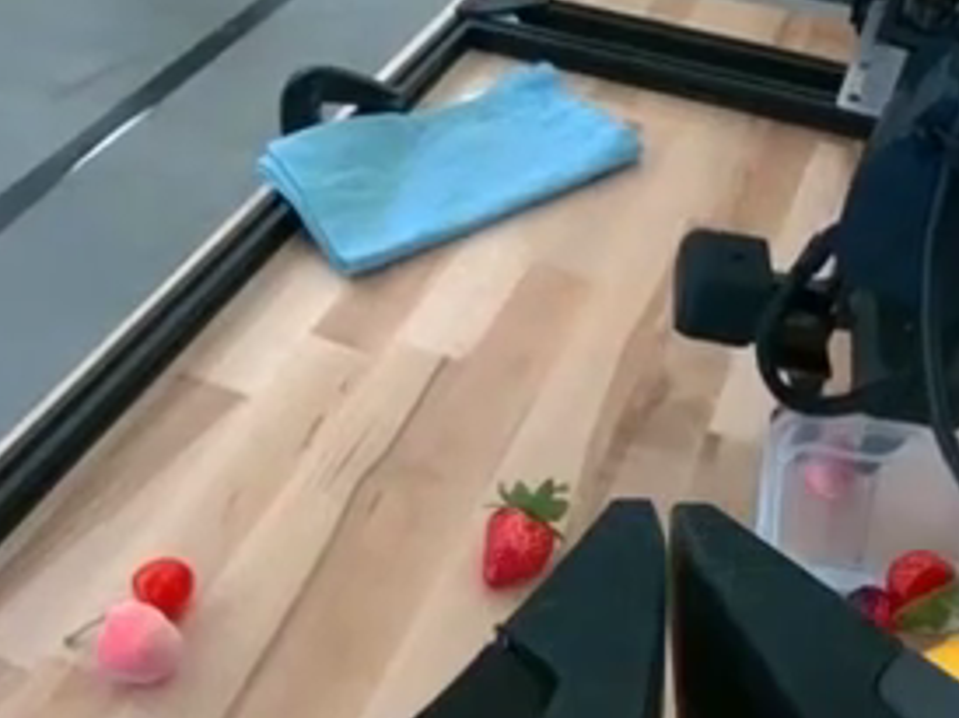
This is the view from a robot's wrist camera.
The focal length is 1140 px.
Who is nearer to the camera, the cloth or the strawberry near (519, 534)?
the strawberry

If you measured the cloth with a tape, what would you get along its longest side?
around 7.6 inches

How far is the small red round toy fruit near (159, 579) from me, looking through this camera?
around 16.7 inches

